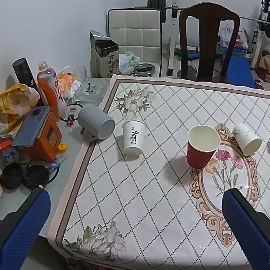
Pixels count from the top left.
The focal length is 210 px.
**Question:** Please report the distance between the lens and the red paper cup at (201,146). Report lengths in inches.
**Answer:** 20.0

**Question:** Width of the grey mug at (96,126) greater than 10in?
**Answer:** No.

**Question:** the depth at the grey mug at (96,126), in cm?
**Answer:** 62.0

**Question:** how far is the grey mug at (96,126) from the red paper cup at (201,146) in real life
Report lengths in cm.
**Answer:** 30.9

